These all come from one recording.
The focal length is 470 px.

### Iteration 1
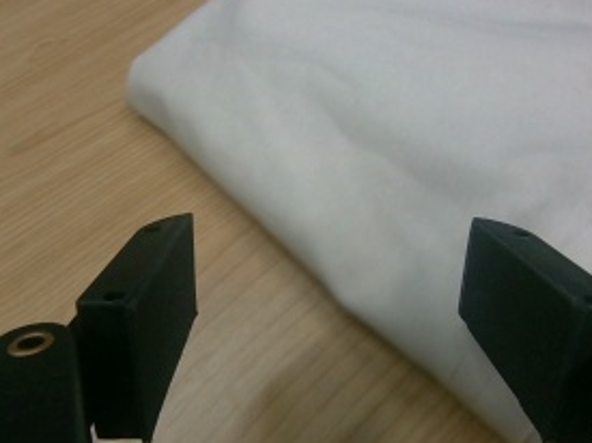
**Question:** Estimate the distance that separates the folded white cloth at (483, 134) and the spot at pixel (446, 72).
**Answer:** 1.1 inches.


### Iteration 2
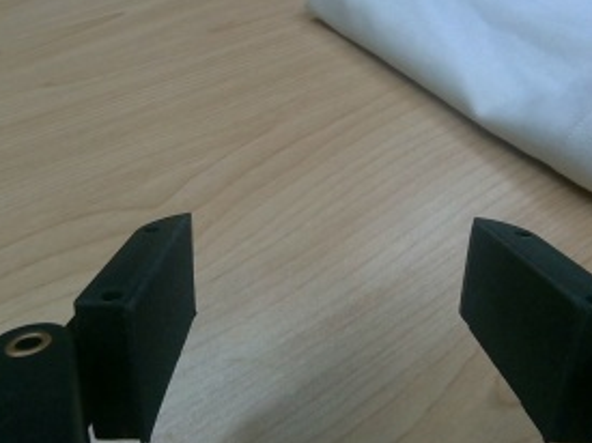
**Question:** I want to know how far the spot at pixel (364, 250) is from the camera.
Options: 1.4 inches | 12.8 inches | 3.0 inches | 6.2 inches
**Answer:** 6.2 inches

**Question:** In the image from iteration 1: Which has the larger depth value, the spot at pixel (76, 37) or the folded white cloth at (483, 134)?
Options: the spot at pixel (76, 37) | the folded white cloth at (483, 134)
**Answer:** the spot at pixel (76, 37)

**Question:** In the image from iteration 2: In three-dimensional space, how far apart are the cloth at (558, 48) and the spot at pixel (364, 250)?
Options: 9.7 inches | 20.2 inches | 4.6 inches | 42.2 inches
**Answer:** 4.6 inches

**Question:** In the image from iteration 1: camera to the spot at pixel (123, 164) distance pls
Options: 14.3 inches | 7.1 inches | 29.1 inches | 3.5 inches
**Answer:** 7.1 inches

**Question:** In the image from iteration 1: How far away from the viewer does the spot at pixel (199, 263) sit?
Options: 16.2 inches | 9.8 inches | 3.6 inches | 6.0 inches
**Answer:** 6.0 inches

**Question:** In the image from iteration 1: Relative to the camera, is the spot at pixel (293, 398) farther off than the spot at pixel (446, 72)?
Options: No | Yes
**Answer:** No

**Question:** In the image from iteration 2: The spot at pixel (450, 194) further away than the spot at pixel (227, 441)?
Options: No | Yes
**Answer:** Yes

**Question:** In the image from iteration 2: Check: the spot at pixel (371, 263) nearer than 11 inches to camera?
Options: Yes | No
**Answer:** Yes

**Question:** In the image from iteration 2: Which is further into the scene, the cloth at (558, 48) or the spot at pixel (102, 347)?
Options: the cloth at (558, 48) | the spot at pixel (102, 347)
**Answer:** the cloth at (558, 48)

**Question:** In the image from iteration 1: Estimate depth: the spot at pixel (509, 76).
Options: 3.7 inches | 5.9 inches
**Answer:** 5.9 inches

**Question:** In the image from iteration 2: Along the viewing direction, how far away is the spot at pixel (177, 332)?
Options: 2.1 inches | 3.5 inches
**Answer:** 3.5 inches

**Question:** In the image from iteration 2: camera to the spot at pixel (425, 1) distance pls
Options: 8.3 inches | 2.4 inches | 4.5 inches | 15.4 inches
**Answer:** 8.3 inches

